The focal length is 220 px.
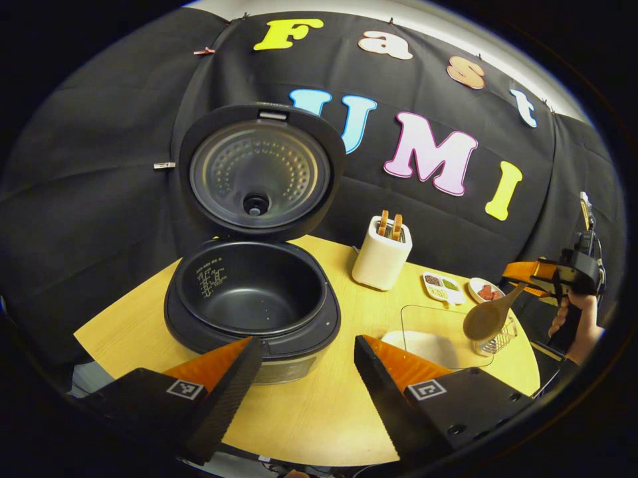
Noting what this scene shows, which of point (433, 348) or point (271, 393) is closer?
point (271, 393)

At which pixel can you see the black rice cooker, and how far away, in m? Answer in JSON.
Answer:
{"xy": [252, 299], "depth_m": 0.372}

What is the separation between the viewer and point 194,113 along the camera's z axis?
0.657 metres

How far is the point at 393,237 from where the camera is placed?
0.544 meters

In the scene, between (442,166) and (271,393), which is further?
(442,166)

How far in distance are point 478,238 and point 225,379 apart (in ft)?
3.279

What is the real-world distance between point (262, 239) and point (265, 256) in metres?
0.035

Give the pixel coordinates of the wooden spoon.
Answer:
(489, 317)

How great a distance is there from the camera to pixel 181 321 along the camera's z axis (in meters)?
0.186

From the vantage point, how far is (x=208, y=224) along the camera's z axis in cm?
31.8

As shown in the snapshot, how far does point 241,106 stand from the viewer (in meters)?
0.180

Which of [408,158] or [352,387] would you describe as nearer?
[352,387]

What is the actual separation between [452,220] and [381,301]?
0.505m

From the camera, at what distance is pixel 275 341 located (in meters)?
0.199

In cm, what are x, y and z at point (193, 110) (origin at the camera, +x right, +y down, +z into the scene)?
(-54.4, -65.2, 64.6)

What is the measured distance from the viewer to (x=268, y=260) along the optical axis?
1.211 feet

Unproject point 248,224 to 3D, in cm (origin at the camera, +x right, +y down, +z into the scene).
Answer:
(-11.8, -2.9, 34.2)

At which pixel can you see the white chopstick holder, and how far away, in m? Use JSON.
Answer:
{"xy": [381, 255], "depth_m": 0.527}

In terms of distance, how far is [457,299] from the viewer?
564mm

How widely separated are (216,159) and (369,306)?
48.6 centimetres
